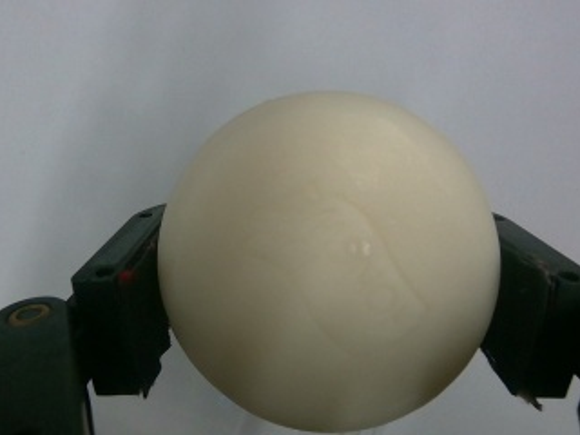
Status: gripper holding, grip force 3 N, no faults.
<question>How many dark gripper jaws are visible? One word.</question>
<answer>Two</answer>
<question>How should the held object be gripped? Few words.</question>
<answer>Gently, around its widest part</answer>
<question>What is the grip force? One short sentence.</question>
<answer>The grip force is 3 N.</answer>
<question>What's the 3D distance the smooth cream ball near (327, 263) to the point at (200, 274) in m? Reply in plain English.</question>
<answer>It comes to 0.023 meters.</answer>
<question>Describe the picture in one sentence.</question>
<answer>A smooth, cream-coloured round object is held between dark gripper jaws against a pale background.</answer>
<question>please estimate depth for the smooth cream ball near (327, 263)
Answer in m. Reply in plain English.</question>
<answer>0.067 meters.</answer>
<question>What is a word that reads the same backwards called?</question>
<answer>A palindrome</answer>
